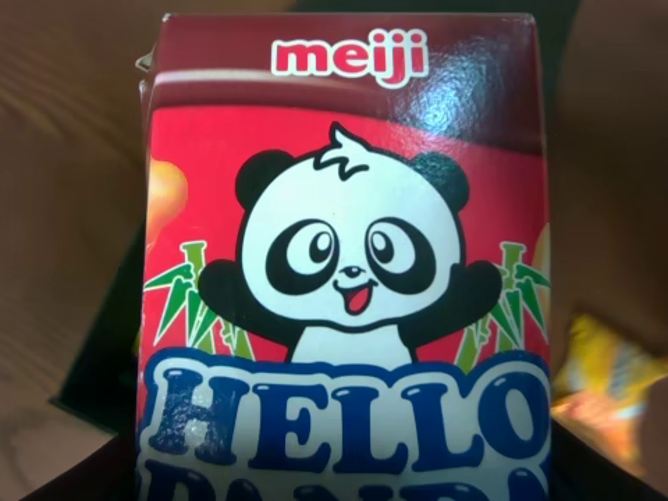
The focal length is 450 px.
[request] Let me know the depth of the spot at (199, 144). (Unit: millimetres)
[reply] Around 66 mm.
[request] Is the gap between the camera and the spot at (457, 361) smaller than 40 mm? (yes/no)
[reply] No.
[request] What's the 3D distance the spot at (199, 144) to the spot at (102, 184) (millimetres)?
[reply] Around 336 mm.
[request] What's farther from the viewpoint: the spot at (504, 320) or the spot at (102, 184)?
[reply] The spot at (102, 184).
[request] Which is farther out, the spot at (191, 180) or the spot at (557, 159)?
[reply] The spot at (557, 159).
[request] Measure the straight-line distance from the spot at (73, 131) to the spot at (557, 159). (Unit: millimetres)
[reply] Around 378 mm.
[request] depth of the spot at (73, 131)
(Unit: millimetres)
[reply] Around 369 mm.
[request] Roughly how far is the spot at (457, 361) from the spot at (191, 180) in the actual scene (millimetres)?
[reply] Around 46 mm.
